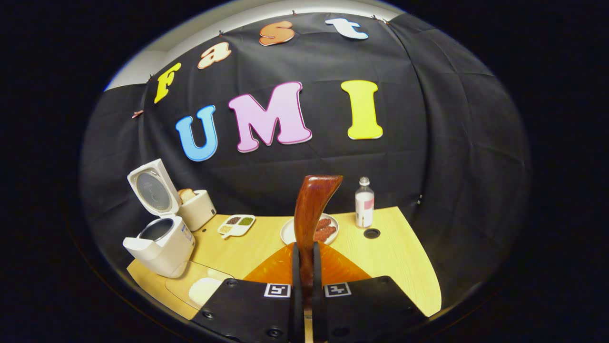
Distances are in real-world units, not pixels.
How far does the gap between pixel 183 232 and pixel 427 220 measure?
1091mm

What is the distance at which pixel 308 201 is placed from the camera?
105mm

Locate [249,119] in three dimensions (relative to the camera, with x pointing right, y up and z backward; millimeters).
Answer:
(-245, 278, -608)

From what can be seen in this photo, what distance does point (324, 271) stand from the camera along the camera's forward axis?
0.279ft

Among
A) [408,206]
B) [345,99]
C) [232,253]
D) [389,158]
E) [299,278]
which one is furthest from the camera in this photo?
[408,206]

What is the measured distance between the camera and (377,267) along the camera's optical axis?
0.274 m

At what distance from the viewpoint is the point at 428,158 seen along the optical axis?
54.6cm

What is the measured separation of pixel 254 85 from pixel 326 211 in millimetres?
751

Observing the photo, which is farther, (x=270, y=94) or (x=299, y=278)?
(x=270, y=94)

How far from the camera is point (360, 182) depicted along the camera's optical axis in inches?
16.32

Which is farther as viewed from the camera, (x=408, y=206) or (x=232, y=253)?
(x=408, y=206)

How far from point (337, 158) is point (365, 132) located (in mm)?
171

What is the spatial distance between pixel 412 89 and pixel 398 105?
15.1 cm

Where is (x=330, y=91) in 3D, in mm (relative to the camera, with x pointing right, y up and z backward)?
(106, 386, -529)

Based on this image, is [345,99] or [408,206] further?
[408,206]

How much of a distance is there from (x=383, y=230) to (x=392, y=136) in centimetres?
43.3

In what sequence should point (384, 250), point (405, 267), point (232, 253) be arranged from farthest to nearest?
point (232, 253)
point (384, 250)
point (405, 267)

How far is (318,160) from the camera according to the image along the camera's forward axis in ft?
2.079

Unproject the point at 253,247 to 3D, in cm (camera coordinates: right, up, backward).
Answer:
(-17.4, -28.0, -44.8)

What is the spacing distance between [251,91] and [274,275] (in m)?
0.726

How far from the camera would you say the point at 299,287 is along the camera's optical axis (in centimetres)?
6.7

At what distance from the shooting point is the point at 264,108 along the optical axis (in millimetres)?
583

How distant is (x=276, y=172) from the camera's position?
677 millimetres
